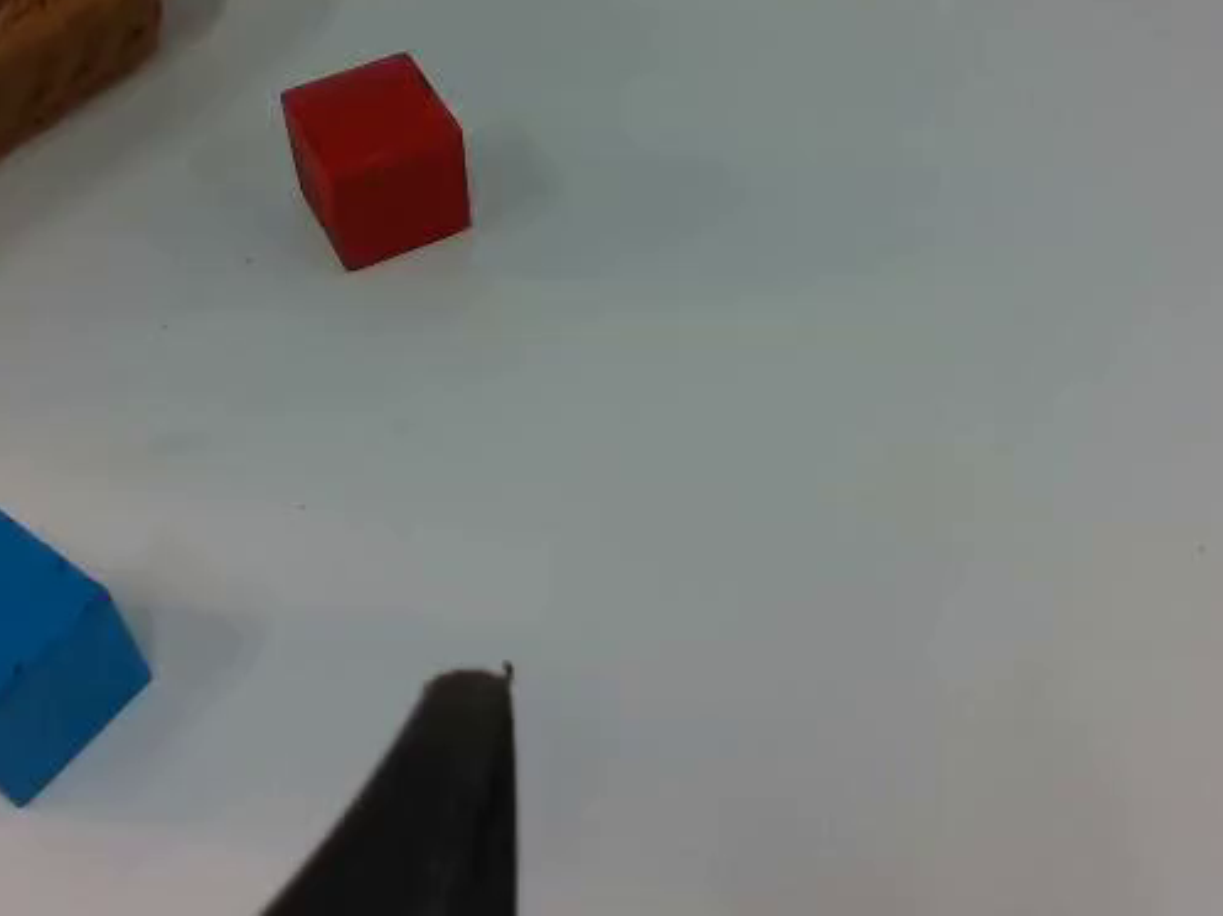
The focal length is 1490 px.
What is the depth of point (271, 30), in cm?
62.8
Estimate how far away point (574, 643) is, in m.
0.437
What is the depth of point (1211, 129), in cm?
57.3
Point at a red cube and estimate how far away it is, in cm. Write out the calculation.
Pixel: (375, 139)
Endpoints: (350, 69), (410, 249)
Size in the image = sqrt((410 - 350)^2 + (249 - 69)^2) = 190 px
True size: about 6.6 cm
Distance from the camera = focal length * true size / size in the image = 1490 * 6.6 / 190 = 51.8 cm
